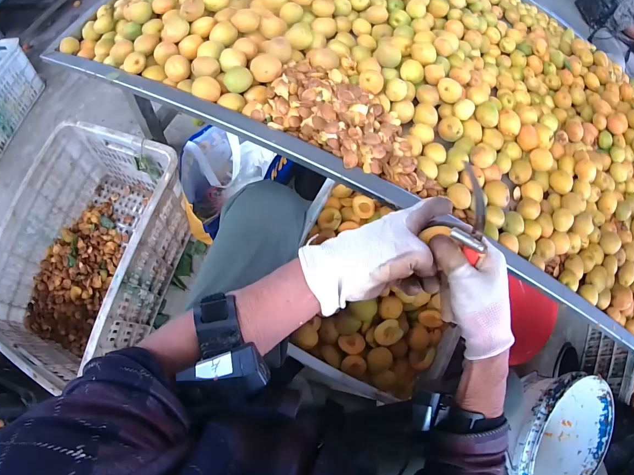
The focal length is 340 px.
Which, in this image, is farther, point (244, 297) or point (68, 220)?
point (68, 220)

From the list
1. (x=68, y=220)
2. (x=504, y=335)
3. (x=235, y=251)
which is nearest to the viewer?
(x=504, y=335)

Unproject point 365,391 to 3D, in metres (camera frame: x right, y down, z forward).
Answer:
(0.084, 0.258, 0.519)

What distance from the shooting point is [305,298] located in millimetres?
273

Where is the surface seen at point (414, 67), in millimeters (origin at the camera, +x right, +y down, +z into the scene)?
(171, -289, 506)

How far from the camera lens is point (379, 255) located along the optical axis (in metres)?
0.265

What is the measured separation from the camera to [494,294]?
0.272 metres

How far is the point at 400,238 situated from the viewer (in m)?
0.269

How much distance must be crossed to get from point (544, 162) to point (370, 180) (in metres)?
0.350

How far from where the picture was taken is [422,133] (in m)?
0.492

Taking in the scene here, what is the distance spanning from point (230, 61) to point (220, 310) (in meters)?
0.385

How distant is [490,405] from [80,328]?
34.17 inches

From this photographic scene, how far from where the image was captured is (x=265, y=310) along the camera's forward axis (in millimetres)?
270

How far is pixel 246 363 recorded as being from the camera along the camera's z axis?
0.225 metres

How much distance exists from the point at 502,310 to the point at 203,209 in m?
0.683

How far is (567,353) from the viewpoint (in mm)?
830

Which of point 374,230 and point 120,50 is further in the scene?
point 120,50

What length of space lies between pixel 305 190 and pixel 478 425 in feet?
2.375

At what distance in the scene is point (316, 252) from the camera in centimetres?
27.1

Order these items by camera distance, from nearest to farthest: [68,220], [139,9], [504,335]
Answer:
[504,335] < [139,9] < [68,220]

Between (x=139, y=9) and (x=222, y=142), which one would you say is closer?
(x=139, y=9)

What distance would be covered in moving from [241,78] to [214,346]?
0.383 meters

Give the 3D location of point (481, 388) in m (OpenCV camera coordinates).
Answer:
(0.157, 0.143, 0.268)
